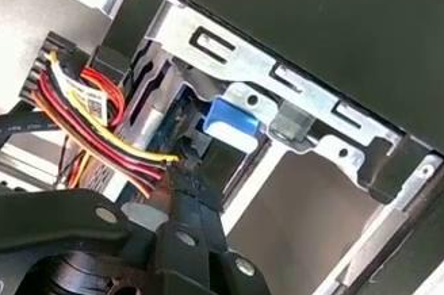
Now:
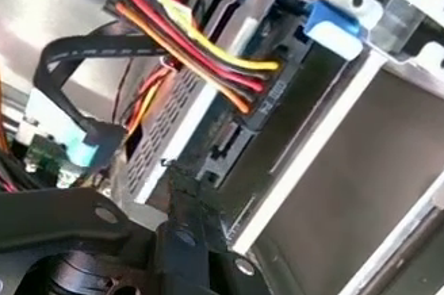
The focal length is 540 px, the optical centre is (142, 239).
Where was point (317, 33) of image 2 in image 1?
[215, 130]
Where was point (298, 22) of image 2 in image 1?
[199, 115]
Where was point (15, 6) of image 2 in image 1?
out of view
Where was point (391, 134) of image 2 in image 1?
[320, 194]
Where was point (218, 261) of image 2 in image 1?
on the gripper
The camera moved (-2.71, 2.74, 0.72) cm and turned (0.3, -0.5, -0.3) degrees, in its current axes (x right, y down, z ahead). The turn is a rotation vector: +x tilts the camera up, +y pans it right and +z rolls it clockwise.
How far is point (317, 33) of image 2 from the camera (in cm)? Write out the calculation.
Same point in image 1: (215, 130)
Lens distortion: small
Corrected for the turn = (215, 130) rotated by (-0.3, 0.5, 0.3) degrees = (220, 133)
Parallax in y = 133 - 33 = 100 px
Pixels from centre = 133 - 239 = -106 px
Depth = (focal length * move down - pixels from centre * move ahead) / parallax = (540 * 2.74 - (-106) * 0.72) / 100 = (1479.6 - (-76.32)) / 100 = 1555.92 / 100 = 15.6 cm
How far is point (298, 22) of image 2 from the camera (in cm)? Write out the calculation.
Same point in image 1: (199, 115)
Lens distortion: small
Corrected for the turn = (199, 115) rotated by (-0.3, 0.5, 0.3) degrees = (204, 118)
Parallax in y = 118 - 22 = 96 px
Pixels from centre = 118 - 239 = -121 px
Depth = (focal length * move down - pixels from centre * move ahead) / parallax = (540 * 2.74 - (-121) * 0.72) / 96 = (1479.6 - (-87.12)) / 96 = 1566.72 / 96 = 16.3 cm
